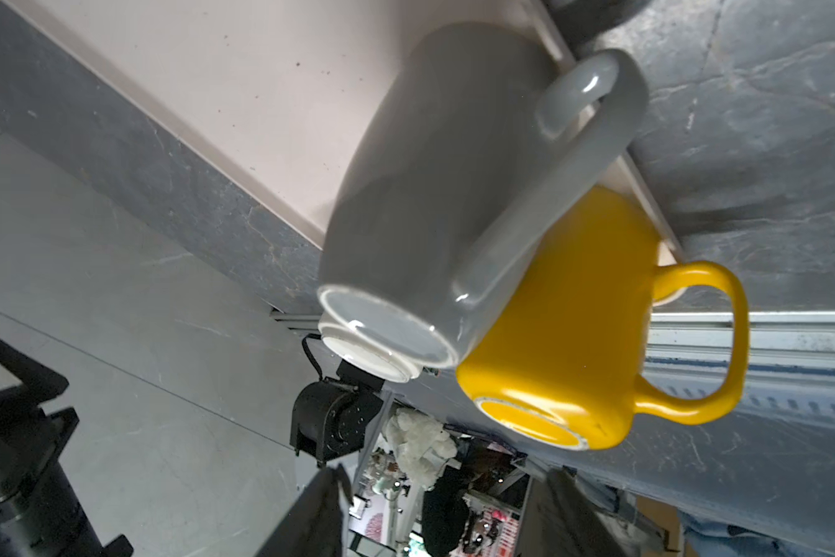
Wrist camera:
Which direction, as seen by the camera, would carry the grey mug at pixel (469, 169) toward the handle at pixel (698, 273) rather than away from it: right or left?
right
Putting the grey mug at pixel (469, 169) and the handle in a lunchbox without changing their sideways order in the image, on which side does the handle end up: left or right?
right
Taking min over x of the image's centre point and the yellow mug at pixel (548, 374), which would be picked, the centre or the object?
the centre
